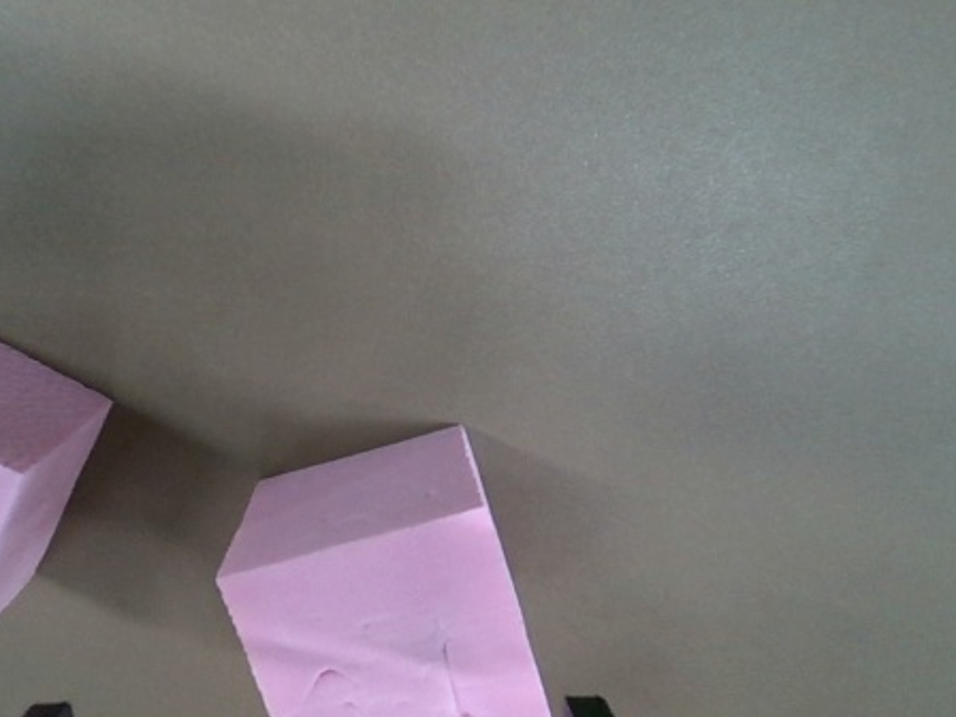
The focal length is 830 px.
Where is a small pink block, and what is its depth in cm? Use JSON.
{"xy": [383, 634], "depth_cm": 18.4}
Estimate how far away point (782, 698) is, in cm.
25.3
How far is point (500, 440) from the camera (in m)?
0.23
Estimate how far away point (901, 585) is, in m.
0.24
